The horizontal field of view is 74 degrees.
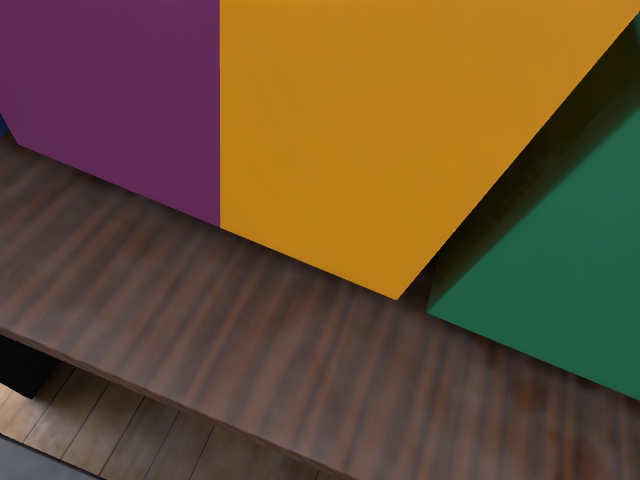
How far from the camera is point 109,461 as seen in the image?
927mm

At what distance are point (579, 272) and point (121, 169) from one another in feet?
1.08

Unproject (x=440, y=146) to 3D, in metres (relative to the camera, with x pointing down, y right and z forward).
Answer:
(-0.048, 0.062, 0.215)

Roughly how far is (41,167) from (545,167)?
1.339 ft

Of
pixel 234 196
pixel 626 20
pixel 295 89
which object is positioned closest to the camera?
pixel 626 20

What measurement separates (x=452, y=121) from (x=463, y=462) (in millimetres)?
258

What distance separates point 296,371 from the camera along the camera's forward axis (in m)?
0.33

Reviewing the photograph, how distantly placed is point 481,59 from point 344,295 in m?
0.24

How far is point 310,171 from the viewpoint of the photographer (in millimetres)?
262

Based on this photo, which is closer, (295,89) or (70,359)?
(295,89)

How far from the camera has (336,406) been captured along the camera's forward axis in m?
0.32

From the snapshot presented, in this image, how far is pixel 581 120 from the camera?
213mm

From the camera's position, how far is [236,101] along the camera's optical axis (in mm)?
238

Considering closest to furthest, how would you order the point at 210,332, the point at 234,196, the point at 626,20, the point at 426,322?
1. the point at 626,20
2. the point at 234,196
3. the point at 210,332
4. the point at 426,322

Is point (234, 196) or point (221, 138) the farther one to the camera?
point (234, 196)

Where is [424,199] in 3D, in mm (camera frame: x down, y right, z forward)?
(-24, 61, 248)

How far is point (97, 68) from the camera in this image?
254 mm

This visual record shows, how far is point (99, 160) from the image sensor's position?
333 mm

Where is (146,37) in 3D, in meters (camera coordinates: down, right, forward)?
(-0.108, -0.092, 0.224)

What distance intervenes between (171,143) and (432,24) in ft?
0.61

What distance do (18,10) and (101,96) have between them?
0.06 meters

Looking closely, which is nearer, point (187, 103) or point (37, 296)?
point (187, 103)

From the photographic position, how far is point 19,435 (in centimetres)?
92.0
